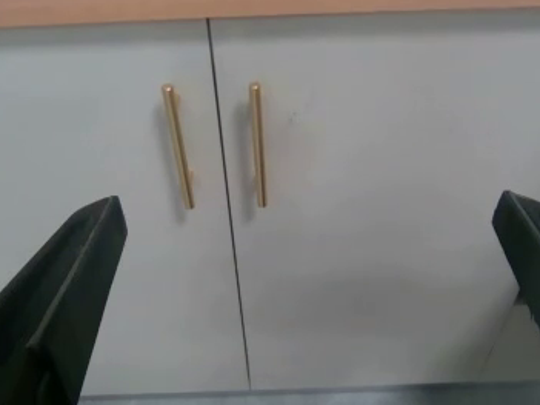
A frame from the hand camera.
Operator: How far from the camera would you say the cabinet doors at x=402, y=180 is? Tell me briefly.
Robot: That's 509 millimeters.
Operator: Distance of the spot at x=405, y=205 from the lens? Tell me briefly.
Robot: Somewhere near 531 millimeters.
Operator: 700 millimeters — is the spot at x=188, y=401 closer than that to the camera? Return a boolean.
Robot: False
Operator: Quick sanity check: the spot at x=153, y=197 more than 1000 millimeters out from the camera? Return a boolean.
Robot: False
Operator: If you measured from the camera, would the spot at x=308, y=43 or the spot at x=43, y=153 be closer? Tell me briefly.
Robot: Going with the spot at x=308, y=43.
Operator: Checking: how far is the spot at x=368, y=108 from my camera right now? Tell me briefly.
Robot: The depth is 454 millimeters.
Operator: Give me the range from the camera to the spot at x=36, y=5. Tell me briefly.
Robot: 386 millimeters or so.
